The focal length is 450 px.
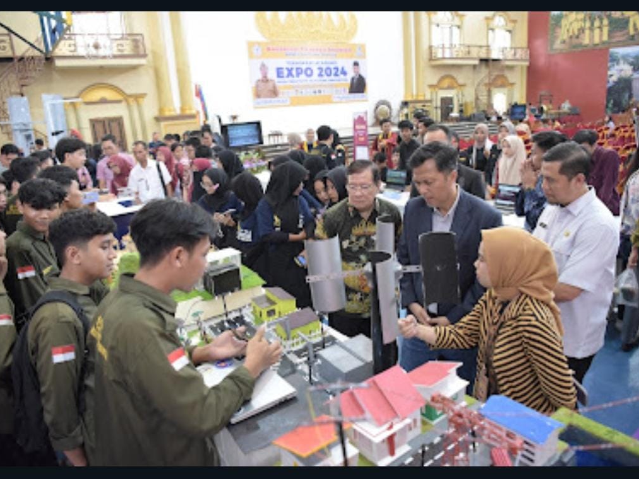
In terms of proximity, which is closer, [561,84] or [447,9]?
[447,9]

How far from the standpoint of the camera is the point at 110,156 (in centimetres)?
630

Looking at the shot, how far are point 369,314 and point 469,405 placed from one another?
987 millimetres

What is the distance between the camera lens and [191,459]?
4.10 ft

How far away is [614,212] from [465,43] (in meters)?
16.3

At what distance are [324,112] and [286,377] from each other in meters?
15.0

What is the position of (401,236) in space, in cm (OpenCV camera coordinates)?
(44, -1, 240)

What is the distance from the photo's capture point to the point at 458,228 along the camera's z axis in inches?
82.5

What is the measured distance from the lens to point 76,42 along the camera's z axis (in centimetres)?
1155

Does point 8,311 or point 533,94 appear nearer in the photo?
point 8,311

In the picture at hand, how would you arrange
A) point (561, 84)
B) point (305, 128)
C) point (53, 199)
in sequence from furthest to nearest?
point (561, 84) > point (305, 128) > point (53, 199)

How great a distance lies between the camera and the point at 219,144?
10.2 meters

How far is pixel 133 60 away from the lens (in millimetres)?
12008

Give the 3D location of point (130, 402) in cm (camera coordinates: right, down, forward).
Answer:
(-49, 43, 119)

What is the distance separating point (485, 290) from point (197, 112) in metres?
12.6

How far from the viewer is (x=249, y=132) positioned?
39.2 feet

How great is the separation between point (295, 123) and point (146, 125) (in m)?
4.84

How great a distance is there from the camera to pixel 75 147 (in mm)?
4743

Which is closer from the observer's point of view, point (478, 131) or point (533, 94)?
point (478, 131)

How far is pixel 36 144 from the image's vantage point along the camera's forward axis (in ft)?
27.2

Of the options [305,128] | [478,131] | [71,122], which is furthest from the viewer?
[305,128]

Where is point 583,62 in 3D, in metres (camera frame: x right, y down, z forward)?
(10.86, -7.28, 18.44)

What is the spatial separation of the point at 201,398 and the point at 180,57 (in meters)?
13.5
